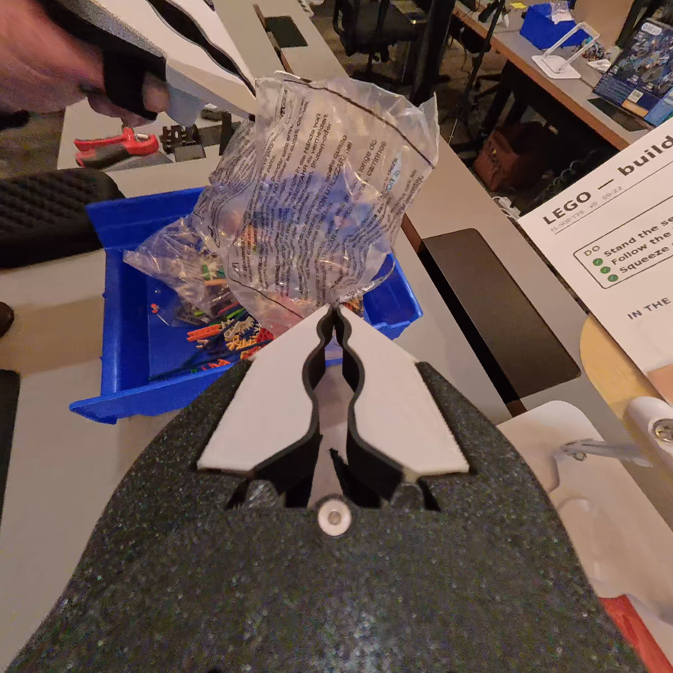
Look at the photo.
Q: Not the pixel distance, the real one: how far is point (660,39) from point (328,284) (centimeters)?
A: 188.4 centimeters
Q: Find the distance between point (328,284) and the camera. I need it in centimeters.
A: 14.8 centimeters
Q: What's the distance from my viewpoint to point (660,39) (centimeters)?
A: 106.7 centimeters
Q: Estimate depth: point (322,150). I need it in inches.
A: 5.7 inches
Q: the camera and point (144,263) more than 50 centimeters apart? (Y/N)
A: N
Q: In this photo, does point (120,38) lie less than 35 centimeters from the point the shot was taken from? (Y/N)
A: Y
